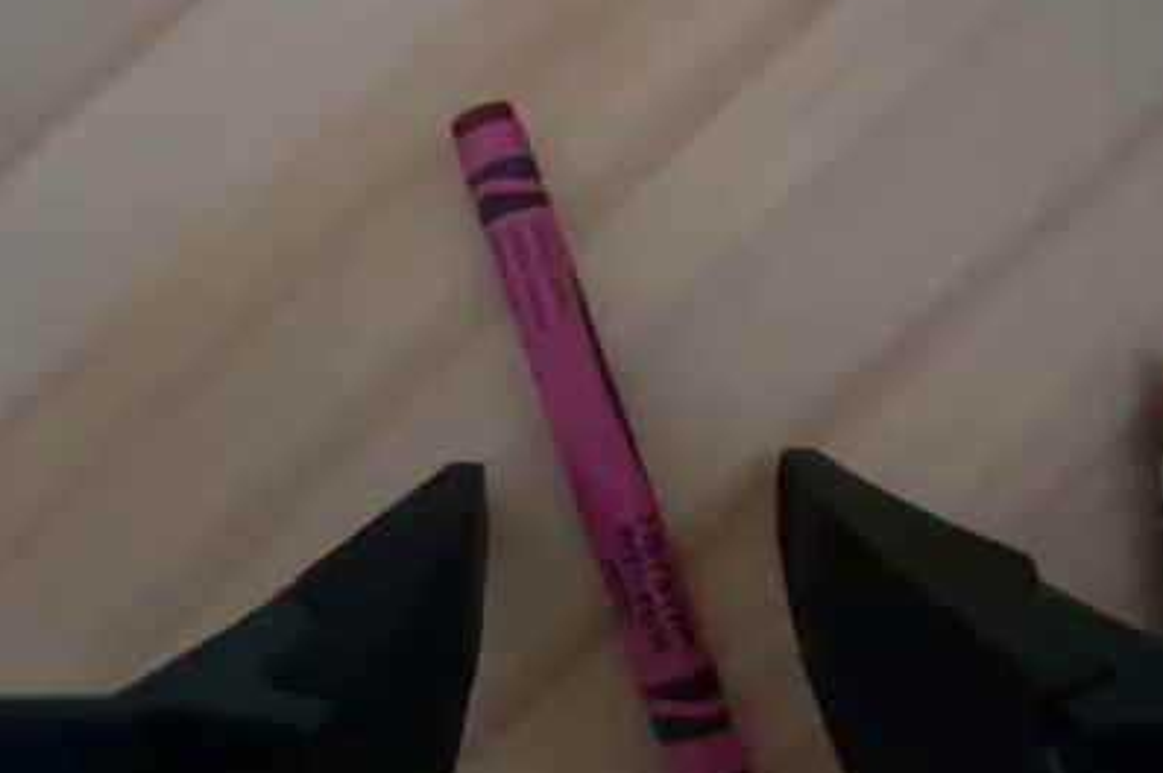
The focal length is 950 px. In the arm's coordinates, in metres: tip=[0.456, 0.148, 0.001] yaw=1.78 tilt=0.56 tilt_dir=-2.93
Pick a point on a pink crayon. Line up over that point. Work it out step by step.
Pink crayon: pixel (707, 756)
Where the gripper would land: (648, 511)
Error right in the picture: about 0.006 m
Error up in the picture: about -0.027 m
Picture right, in the arm's axes = (cos(yaw), sin(yaw)) = (cos(1.78), sin(1.78)) = (-0.208, 0.978)
Picture up, in the arm's axes = (-sin(yaw), cos(yaw)) = (-0.978, -0.208)
Move = error right * picture right + error up * picture up = 0.006 * (-0.208, 0.978) + (-0.027) * (-0.978, -0.208) = (0.025, 0.011) m
Target = tip + move = (0.456, 0.148) + (0.025, 0.011) = (0.481, 0.159) m
Distance to move = sqrt(0.025^2 + 0.011^2) = 0.027 m
Lined up already (within 0.02 m)? 0.027 >= 0.02, so no
